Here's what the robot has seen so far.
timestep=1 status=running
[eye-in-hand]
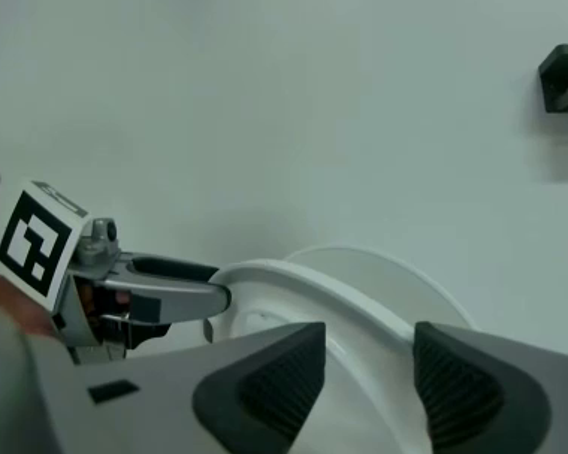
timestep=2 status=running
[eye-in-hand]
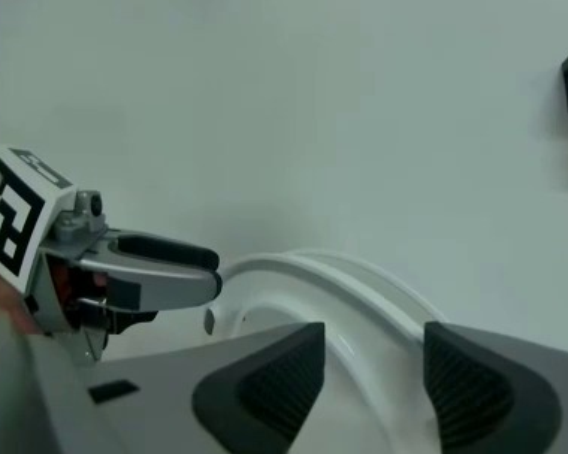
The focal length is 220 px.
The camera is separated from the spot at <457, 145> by 0.297 m.
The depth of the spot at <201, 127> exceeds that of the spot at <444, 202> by 0.422 m.
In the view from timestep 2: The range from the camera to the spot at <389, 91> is 0.356 m.
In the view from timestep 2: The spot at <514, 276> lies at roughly 0.263 m from the camera.
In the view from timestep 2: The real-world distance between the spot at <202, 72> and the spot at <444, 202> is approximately 0.856 m.
